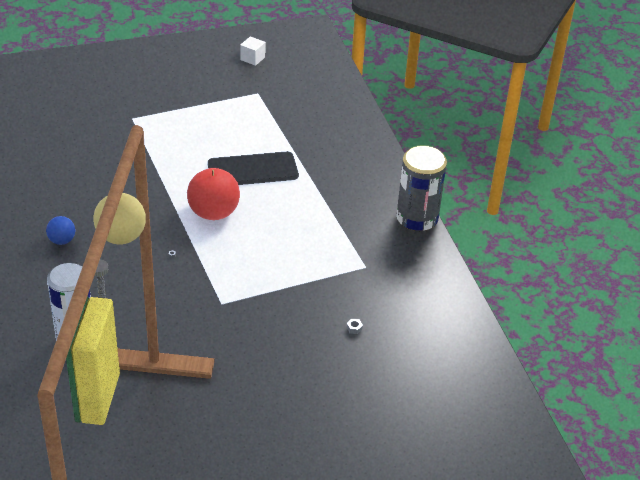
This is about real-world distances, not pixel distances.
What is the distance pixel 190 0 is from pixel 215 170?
1.808 metres

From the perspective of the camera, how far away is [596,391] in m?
2.486

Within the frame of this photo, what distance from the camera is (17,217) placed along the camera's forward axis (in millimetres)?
1857

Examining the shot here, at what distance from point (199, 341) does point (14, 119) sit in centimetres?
60.6

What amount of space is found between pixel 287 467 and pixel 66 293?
36.3 cm

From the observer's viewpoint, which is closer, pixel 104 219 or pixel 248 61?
pixel 104 219

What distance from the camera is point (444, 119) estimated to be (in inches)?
124.36

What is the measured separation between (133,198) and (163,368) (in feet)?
1.240

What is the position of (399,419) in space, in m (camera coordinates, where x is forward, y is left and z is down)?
(1.596, -0.105, 0.237)

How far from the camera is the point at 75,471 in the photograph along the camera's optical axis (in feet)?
4.958

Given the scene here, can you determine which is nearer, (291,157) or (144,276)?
(144,276)

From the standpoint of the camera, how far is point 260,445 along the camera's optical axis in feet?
5.098

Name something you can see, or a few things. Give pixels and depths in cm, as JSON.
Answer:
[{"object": "sponge", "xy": [93, 362], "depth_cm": 114.9}, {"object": "ball", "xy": [124, 220], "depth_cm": 130.1}]

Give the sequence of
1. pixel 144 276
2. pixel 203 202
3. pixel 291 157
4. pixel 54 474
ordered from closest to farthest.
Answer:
pixel 54 474
pixel 144 276
pixel 203 202
pixel 291 157

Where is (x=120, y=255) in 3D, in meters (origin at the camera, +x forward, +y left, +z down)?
(1.805, 0.298, 0.023)

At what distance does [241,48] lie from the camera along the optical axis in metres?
2.182

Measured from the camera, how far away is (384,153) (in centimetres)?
201.5

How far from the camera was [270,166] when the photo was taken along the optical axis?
196.1cm
